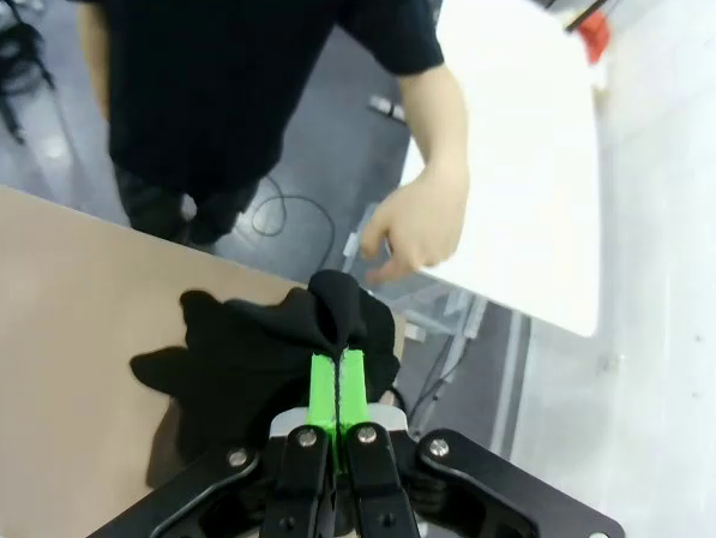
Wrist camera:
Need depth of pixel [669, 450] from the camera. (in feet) 3.3 feet.
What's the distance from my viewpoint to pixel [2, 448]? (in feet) 1.6 feet.
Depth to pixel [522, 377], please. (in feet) 6.1 feet.
